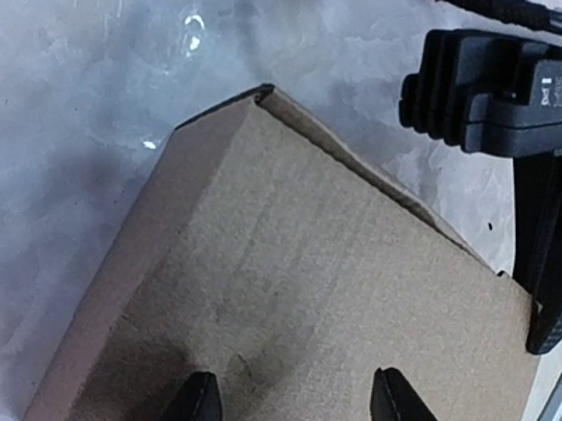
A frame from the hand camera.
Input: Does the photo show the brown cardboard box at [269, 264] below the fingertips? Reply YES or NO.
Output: NO
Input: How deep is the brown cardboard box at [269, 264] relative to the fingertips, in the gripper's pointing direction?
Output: about 22 mm
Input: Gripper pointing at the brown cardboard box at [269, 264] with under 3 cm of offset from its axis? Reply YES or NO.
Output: YES
